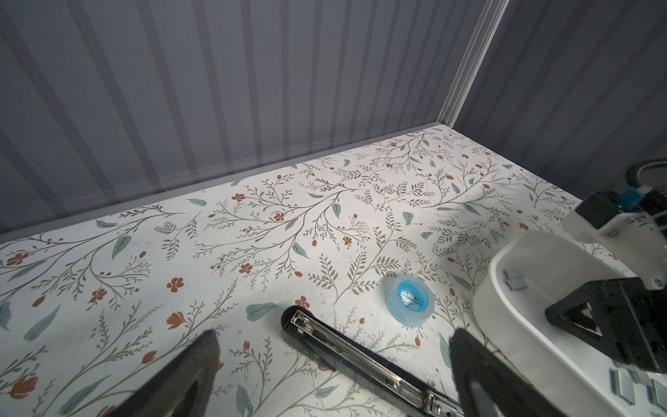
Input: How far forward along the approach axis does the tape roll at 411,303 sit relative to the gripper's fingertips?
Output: It's 13.6 centimetres.
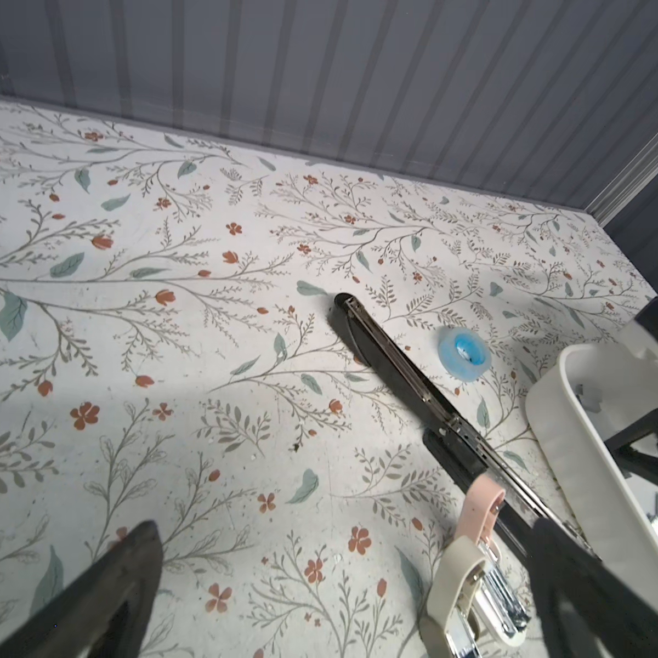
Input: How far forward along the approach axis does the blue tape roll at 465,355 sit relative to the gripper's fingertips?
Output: It's 27.6 centimetres.
